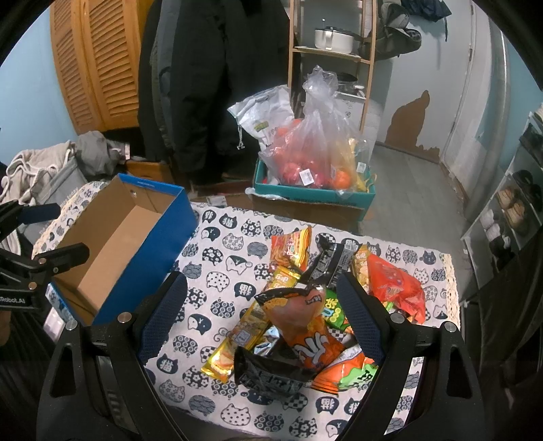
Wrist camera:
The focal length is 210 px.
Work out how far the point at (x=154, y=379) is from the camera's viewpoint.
22.7 cm.
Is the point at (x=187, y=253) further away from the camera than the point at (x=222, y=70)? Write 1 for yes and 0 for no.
0
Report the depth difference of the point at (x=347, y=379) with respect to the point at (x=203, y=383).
About -4.1 cm.
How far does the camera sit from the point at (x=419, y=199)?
Roughly 103.8 cm from the viewpoint.
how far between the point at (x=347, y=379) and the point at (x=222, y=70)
Close to 74.5 cm.
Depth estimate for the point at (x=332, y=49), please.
That's 51.8 cm.
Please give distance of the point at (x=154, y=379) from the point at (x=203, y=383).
~8.1 cm
